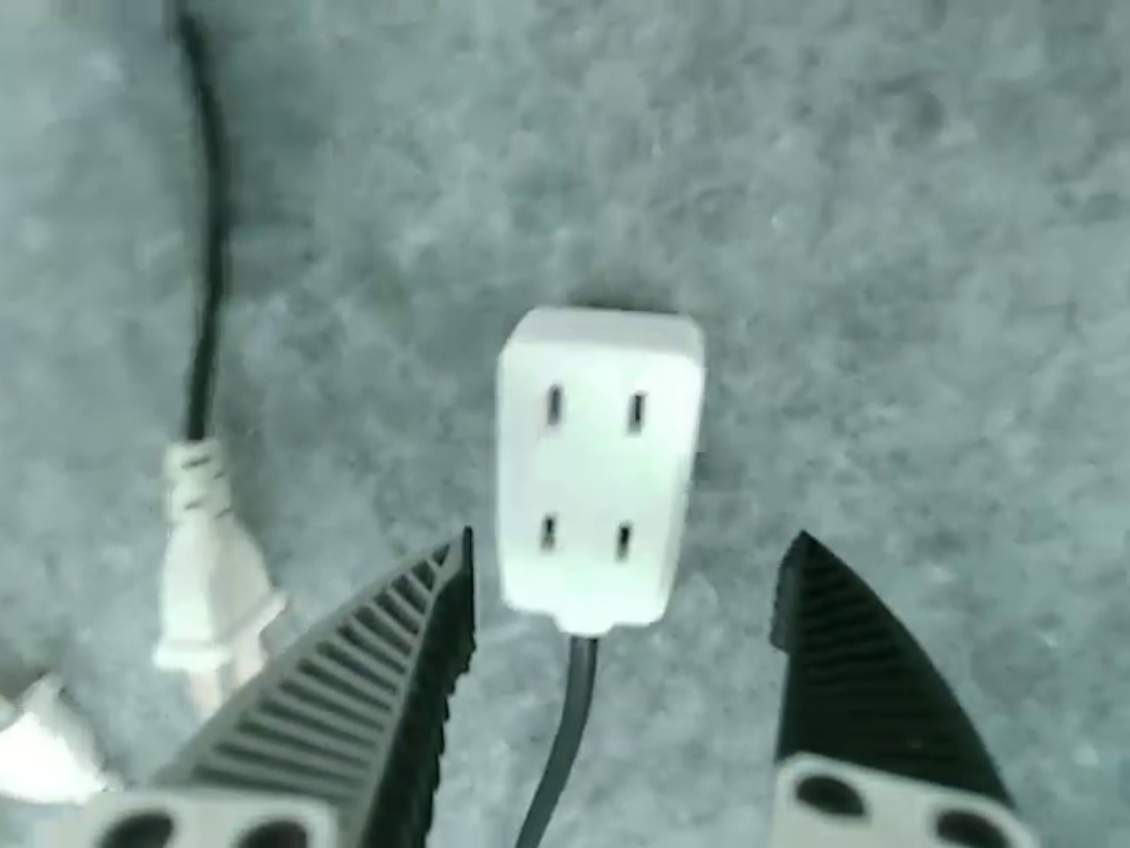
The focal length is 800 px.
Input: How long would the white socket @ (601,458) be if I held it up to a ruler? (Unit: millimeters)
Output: Roughly 55 mm at its longest.
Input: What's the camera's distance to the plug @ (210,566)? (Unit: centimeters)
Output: It's 15.0 cm away.
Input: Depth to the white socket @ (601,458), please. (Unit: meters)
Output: About 0.124 m from the camera.
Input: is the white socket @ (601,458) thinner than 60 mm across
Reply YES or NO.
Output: YES
